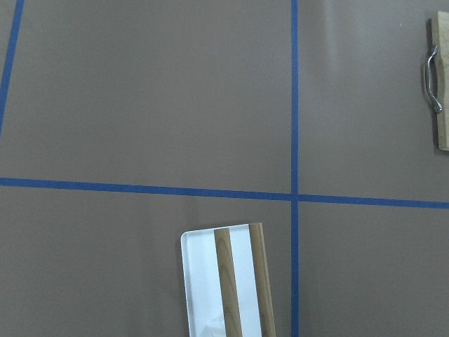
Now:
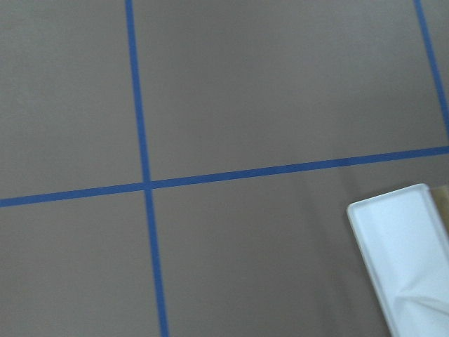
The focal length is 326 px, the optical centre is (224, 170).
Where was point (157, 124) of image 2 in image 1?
[16, 120]
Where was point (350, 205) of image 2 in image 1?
[185, 233]
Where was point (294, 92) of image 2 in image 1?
[159, 117]
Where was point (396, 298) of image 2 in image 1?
[205, 327]
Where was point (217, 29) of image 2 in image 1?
[100, 43]
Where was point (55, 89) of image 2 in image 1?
out of view
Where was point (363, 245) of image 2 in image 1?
[187, 272]
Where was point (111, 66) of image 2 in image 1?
out of view
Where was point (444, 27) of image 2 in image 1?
[312, 88]
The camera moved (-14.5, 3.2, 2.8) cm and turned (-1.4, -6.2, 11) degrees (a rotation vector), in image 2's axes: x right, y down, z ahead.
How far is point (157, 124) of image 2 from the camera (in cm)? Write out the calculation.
Match in image 1: (16, 120)
Lens distortion: small
Without the rotation = (16, 120) rotated by (1.4, 6.2, -11) degrees = (56, 150)
Parallax in x = 56 − 157 = -101 px
Pixels from centre = 56 − 224 = -168 px
Depth = (focal length × move right − pixels from centre × move ahead) / parallax = (326 × (-14.5) − (-168) × 2.8) / (-101) = (-4727 − (-470.4)) / (-101) = -4256.6 / (-101) = 42.1 cm
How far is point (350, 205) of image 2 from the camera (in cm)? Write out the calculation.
Match in image 1: (185, 233)
Lens distortion: small
Without the rotation = (185, 233) rotated by (1.4, 6.2, -11) degrees = (232, 227)
Parallax in x = 232 − 350 = -118 px
Pixels from centre = 232 − 224 = 8 px
Depth = (focal length × move right − pixels from centre × move ahead) / parallax = (326 × (-14.5) − 8 × 2.8) / (-118) = (-4727 − 22.4) / (-118) = -4749.4 / (-118) = 40.2 cm
